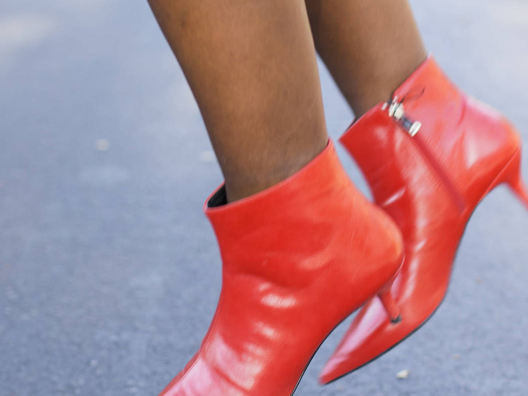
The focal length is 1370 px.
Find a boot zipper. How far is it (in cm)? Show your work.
Position in the image: (424, 150)
Edges: (389, 97), (465, 213)
Size in pixels = √((465 - 389)² + (213 - 97)²) = 139 px
Physical size ≈ 8.2 cm
Depth = focal length × physical size / size in pixels = 1370 × 8.2 / 139 = 80.8 cm
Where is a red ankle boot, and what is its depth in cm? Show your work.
Position in the image: (426, 197)
Edges: (338, 378), (455, 86)
Size in pixels = √((455 - 338)² + (378 - 86)²) = 315 px
Physical size ≈ 19.3 cm
Depth = focal length × physical size / size in pixels = 1370 × 19.3 / 315 = 83.9 cm
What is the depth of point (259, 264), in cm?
74.7
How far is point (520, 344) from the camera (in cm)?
100.3
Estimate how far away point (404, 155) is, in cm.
82.5
